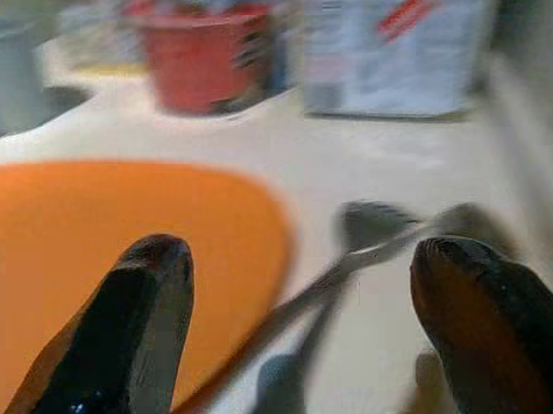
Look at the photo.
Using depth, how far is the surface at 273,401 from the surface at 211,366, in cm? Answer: My estimate is 2.6 cm.
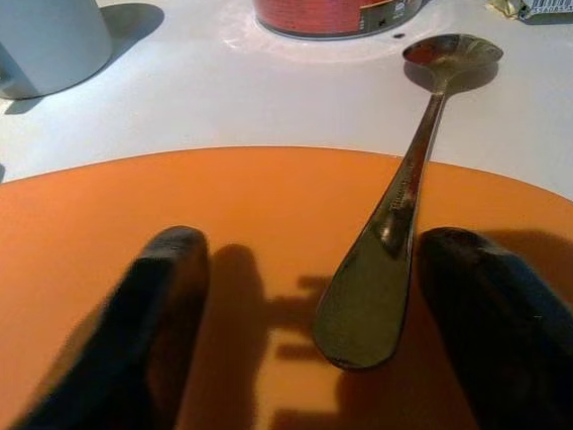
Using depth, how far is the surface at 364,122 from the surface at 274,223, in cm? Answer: My estimate is 6.7 cm.
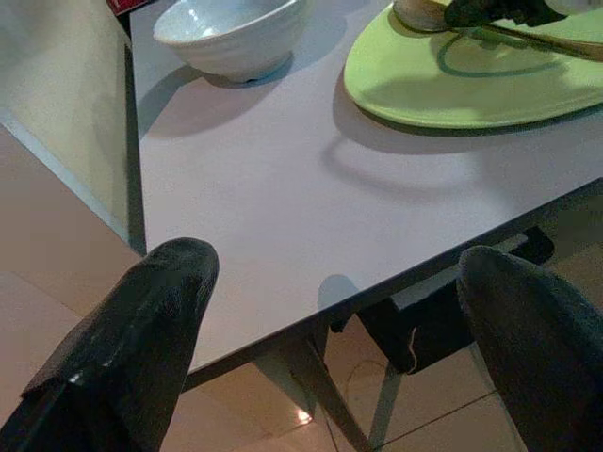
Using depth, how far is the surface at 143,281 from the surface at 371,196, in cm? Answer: My estimate is 16.6 cm.
